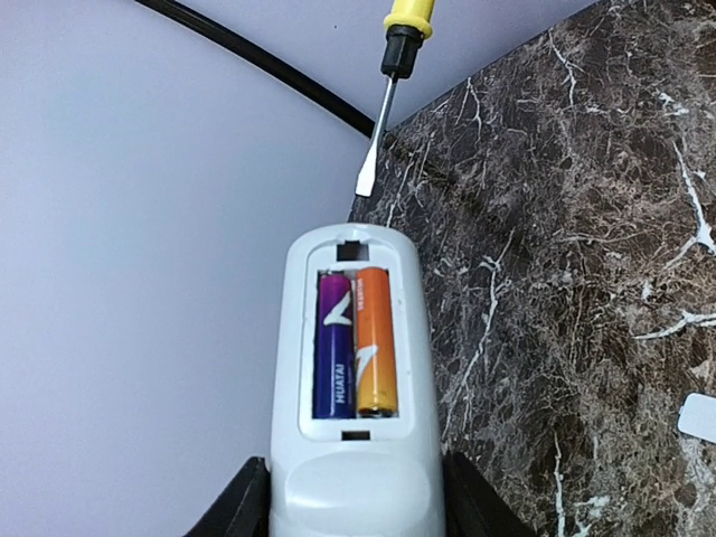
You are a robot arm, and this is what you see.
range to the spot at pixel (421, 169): 24.0 in
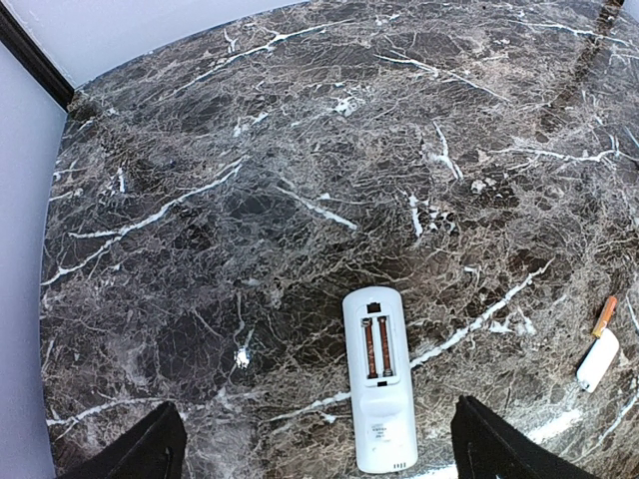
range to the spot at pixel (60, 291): 9.6 in
